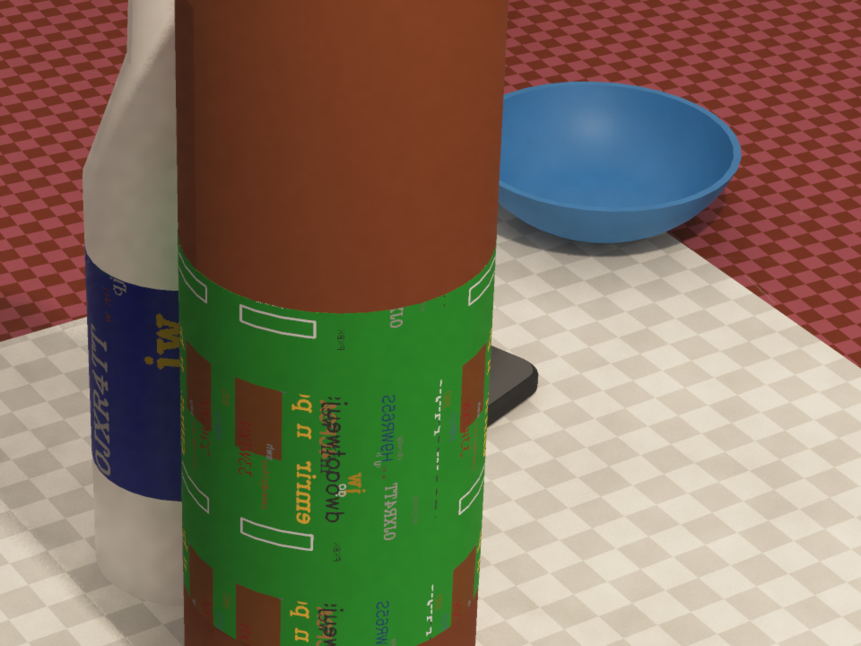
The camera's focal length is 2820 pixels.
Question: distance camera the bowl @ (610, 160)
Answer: 114.0cm

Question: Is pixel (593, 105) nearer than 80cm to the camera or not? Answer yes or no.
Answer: no

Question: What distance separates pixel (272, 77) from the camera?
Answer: 71.0cm

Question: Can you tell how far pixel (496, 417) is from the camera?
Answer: 98.1cm

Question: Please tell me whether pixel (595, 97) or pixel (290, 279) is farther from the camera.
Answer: pixel (595, 97)

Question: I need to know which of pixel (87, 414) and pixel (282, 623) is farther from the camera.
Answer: pixel (87, 414)

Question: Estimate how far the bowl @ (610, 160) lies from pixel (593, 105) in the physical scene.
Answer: 2.4cm

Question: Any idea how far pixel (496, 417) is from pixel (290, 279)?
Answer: 25.3cm

